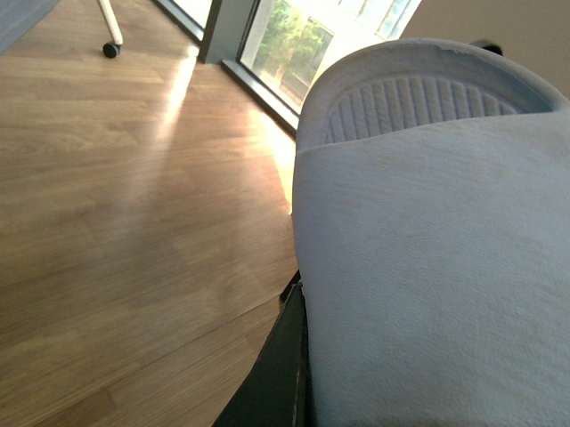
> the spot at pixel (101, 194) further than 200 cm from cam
No.
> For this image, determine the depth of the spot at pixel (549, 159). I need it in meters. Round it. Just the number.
0.09
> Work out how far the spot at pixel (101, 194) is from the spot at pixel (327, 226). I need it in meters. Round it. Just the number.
0.95
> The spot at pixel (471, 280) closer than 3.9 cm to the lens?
No.
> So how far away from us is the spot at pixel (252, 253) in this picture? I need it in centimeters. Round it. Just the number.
93
